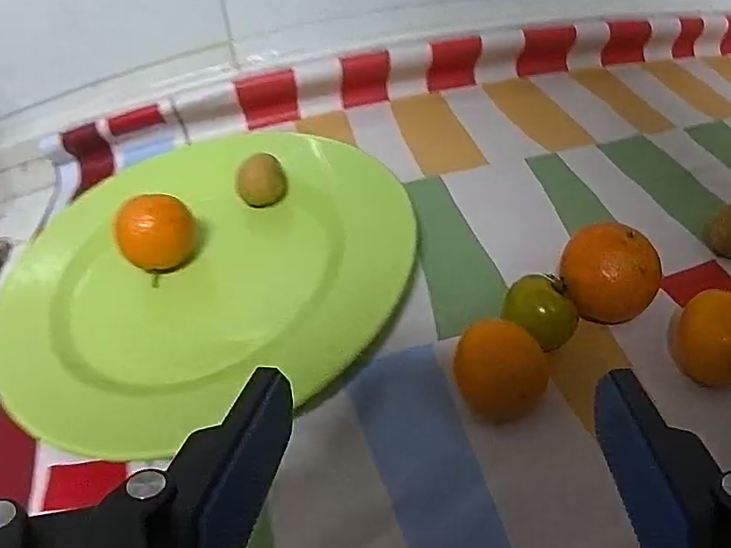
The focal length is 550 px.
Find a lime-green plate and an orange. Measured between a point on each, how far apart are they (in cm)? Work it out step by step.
Lime-green plate: at (113, 360), depth ≈ 20.2 cm
Orange: at (610, 267), depth ≈ 19.7 cm
Offset across the image ≈ 20.8 cm
Depth offset = 20.2 − 19.7 = 0.5 cm
Total distance = √(offset across the image² + depth offset²) = √(20.8² + 0.5²) = 20.8 cm
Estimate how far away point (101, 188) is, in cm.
28.7
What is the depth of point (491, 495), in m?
0.161
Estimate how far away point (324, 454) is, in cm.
17.4
